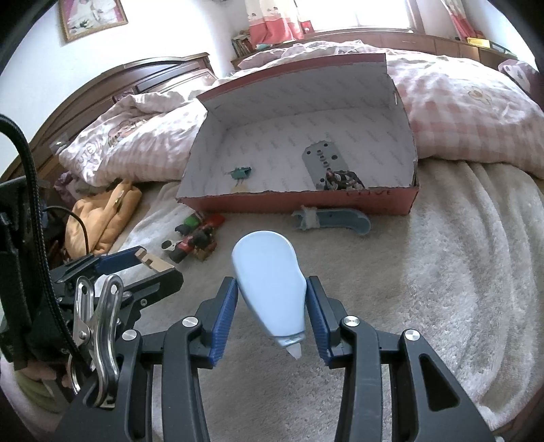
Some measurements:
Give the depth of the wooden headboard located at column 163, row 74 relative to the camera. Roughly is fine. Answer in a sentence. I'd say 111 centimetres.
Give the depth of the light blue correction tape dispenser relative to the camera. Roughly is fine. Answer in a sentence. I'd say 11 centimetres.
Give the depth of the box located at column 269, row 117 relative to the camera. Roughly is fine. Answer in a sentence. I'd say 30 centimetres.
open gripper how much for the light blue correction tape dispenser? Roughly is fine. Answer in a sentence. That'd be about 3 centimetres.
